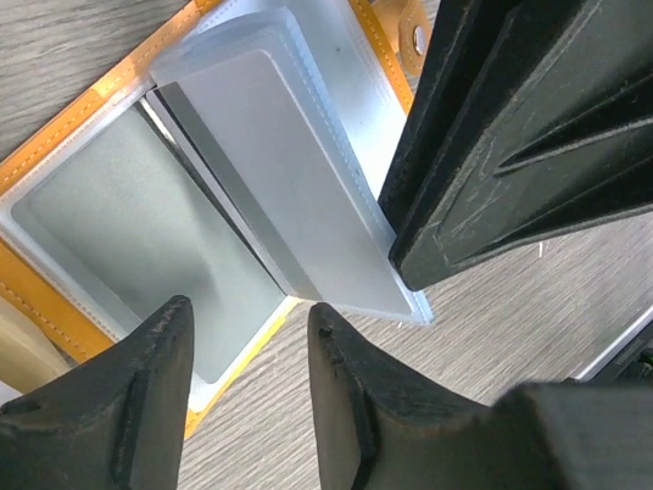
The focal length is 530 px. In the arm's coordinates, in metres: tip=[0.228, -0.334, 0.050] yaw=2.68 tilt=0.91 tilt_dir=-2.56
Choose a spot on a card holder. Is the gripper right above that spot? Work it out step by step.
Card holder: pixel (107, 224)
Spot straight below the gripper: (200, 292)
Gap right in the image ~ -0.029 m
Gap up in the image ~ 0.022 m
Image right, in the arm's axes = (cos(yaw), sin(yaw)) = (cos(2.68), sin(2.68)) = (-0.895, 0.445)
Image up, in the arm's axes = (-sin(yaw), cos(yaw)) = (-0.445, -0.895)
Move = gap right * image right + gap up * image up = -0.029 * (-0.895, 0.445) + 0.022 * (-0.445, -0.895) = (0.016, -0.033) m
New position = tip + move = (0.228, -0.334) + (0.016, -0.033) = (0.244, -0.367) m
Distance to move = sqrt(0.016**2 + (-0.033)**2) = 0.037 m
Lined up (within 0.02 m)? 0.037 >= 0.02, so no
